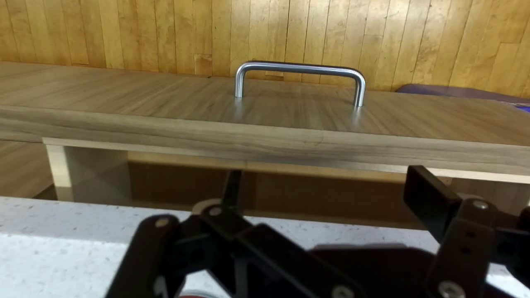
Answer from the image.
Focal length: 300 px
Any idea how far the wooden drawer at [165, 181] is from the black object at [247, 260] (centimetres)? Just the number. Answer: 26.1
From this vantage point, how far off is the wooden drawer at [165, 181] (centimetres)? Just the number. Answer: 32.8
